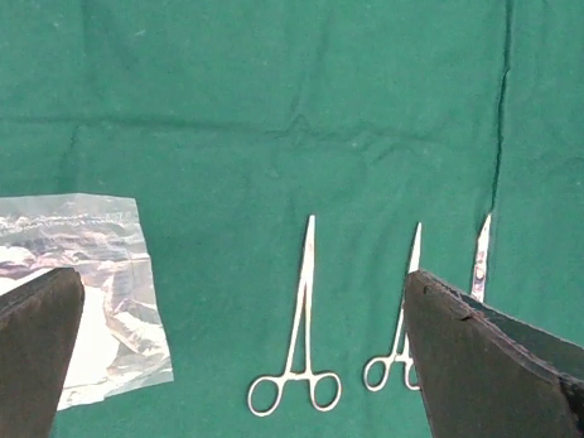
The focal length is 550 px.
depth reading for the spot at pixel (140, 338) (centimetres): 32
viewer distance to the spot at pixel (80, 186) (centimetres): 31
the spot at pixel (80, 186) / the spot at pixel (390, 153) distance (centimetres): 21
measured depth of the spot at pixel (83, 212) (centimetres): 29
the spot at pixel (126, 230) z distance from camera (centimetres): 30
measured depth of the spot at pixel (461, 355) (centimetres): 11
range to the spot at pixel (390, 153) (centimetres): 38
